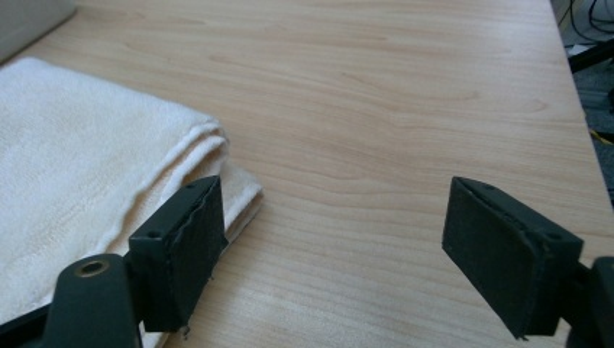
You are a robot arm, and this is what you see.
In camera coordinates, the towel located at (80, 167) has a depth of 14.1 cm.
Between the spot at pixel (506, 96) and the towel located at (80, 167), the distance is 25.3 cm.
The spot at pixel (120, 210) lies at roughly 12.5 cm from the camera.
The spot at pixel (78, 19) appears at a camera distance of 32.8 cm.
In this photo, of the spot at pixel (506, 96) and the spot at pixel (171, 183), the one closer to the camera is the spot at pixel (171, 183).
The z-distance from the camera to the spot at pixel (304, 102) is 22.3 cm.
Going straight from the spot at pixel (136, 248) to the spot at pixel (120, 210) covers 7.3 cm.
Of the two, the spot at pixel (136, 248) and the spot at pixel (548, 76), the farther is the spot at pixel (548, 76).
